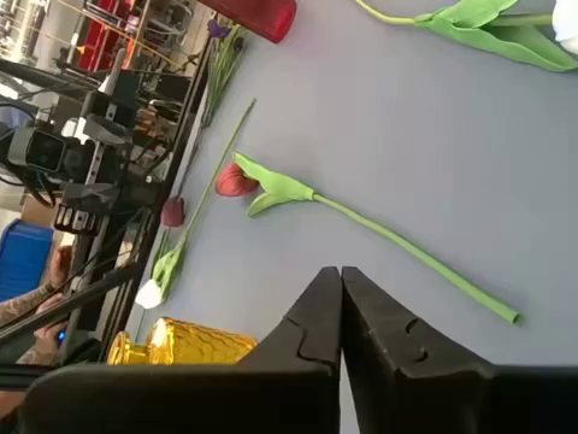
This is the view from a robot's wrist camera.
(1) In this photo, does point (266, 107) lie less than 66 centimetres from the point the shot was taken from?
Solution: yes
(2) in the picture how much farther away point (187, 145) is than point (568, 257)
(in cm) Digits only.
Solution: 48.3
(3) Now find how far point (266, 107) is from point (568, 257). (in cm) Digits only.
Solution: 31.6
(4) depth from camera for point (519, 112)
(in cm) Digits only.
Solution: 16.4
(5) From the camera, how far is point (222, 209) in cm? Digits only.
Solution: 42.4
(6) What is the depth value of point (487, 267) in cm? Digits only.
Solution: 15.7
(7) need distance point (160, 412) to point (519, 112)
(in cm) Digits only.
Solution: 18.1
